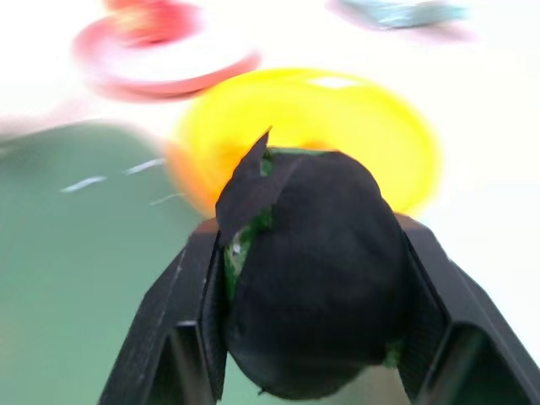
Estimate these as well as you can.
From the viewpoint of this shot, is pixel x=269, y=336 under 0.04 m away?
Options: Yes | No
No
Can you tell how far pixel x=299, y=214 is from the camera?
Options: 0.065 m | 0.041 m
0.065 m
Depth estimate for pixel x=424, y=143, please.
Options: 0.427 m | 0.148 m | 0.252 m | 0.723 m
0.252 m
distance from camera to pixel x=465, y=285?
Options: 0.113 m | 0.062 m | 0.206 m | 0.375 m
0.062 m
